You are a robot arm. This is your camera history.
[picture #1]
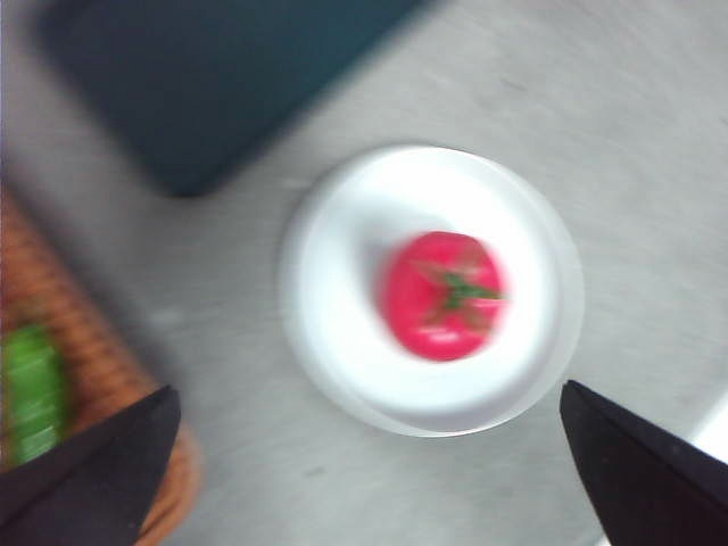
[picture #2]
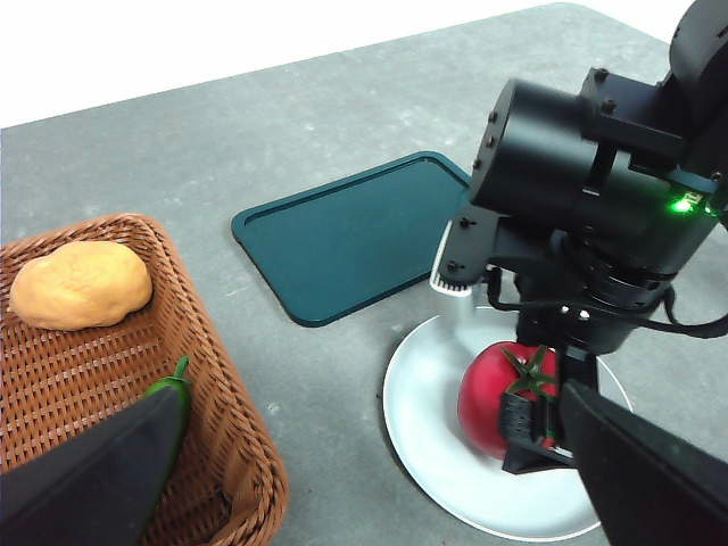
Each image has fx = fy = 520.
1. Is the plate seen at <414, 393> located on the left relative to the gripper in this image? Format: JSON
{"result": false}
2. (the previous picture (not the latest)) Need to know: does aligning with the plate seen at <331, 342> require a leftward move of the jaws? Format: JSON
{"result": true}
